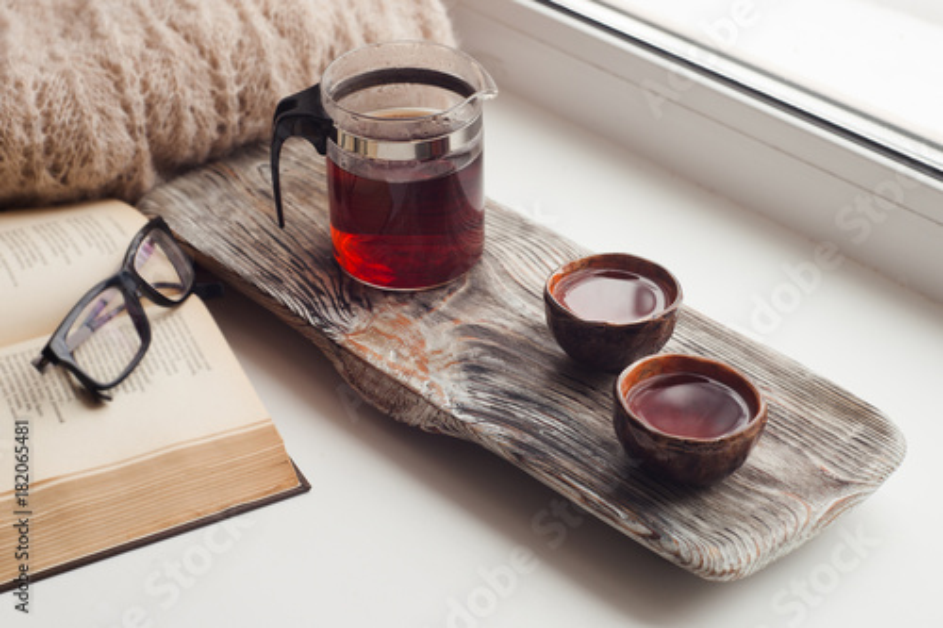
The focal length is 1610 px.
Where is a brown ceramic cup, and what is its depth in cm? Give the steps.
Pixel: (687, 447)
Opposite edges: (615, 406), (755, 442)
Size in the image = √((755 − 615)² + (442 − 406)²) = 145 px
Real size ≈ 6.5 cm
Depth = focal length × real size / size in the image = 1610 × 6.5 / 145 = 72.2 cm
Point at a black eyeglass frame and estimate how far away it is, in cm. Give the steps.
Pixel: (132, 308)
Opposite edges: (68, 370), (176, 242)
Size in the image = √((176 − 68)² + (370 − 242)²) = 167 px
Real size ≈ 8.8 cm
Depth = focal length × real size / size in the image = 1610 × 8.8 / 167 = 84.8 cm
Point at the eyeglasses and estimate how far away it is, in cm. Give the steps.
Pixel: (121, 312)
Opposite edges: (72, 374), (176, 242)
Size in the image = √((176 − 72)² + (374 − 242)²) = 168 px
Real size ≈ 8.7 cm
Depth = focal length × real size / size in the image = 1610 × 8.7 / 168 = 83.4 cm
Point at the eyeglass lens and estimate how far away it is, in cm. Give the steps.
Pixel: (104, 336)
Opposite edges: (100, 383), (112, 287)
Size in the image = √((112 − 100)² + (383 − 287)²) = 97 px
Real size ≈ 5.0 cm
Depth = focal length × real size / size in the image = 1610 × 5.0 / 97 = 83.0 cm
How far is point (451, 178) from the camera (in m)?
0.83
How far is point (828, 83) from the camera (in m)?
0.93
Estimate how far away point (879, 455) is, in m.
0.76
